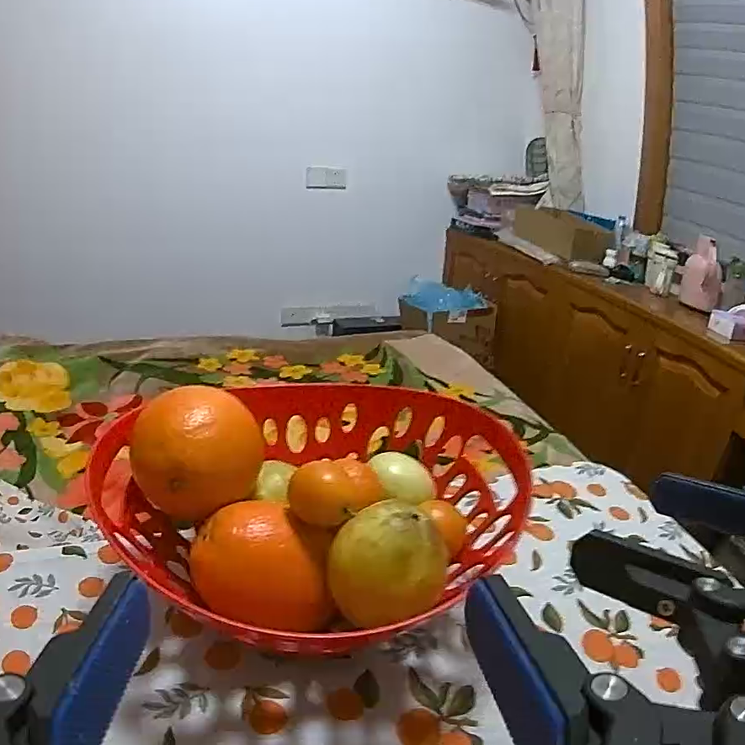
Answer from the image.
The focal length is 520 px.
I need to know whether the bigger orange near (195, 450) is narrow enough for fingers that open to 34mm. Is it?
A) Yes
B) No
B) No

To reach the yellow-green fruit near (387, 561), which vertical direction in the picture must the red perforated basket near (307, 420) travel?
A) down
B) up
A) down

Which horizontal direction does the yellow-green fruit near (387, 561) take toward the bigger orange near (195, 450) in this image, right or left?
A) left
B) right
A) left

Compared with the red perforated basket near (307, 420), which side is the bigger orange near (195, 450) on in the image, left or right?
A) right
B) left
B) left

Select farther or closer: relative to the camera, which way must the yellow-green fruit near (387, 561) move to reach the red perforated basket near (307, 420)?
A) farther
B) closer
A) farther

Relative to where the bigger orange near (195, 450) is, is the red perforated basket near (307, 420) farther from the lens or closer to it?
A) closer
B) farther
B) farther

